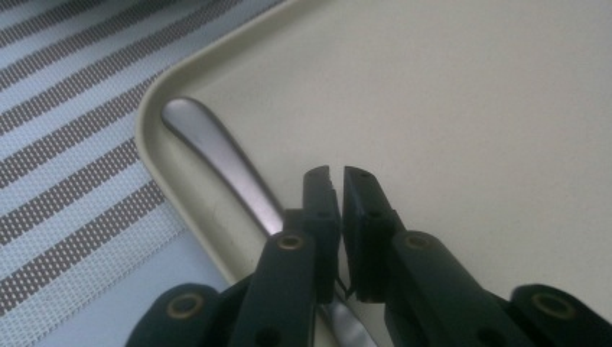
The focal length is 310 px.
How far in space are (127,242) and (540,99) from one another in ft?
0.655

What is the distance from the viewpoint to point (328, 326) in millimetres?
93

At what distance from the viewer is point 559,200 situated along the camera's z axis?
0.449 feet

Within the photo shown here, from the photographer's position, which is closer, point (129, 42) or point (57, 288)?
point (57, 288)

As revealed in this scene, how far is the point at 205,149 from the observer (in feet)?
0.429

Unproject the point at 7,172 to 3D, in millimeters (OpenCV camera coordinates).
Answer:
(-122, 0, 127)

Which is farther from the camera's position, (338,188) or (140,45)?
(140,45)

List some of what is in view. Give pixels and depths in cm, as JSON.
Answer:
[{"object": "utensil handle", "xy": [217, 155], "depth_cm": 13.0}]

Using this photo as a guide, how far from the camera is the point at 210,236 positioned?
0.381 feet

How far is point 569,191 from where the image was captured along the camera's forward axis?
13.9cm

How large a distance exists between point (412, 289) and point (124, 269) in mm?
107

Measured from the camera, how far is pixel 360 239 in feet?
0.253

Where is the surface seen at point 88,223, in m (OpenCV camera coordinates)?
(-0.086, 0.020, 0.123)

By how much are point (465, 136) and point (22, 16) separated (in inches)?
8.82

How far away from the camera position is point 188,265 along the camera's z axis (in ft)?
0.396

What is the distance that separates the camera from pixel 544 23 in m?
0.172

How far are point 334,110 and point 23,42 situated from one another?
0.501 feet

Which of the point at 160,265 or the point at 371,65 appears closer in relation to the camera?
the point at 160,265
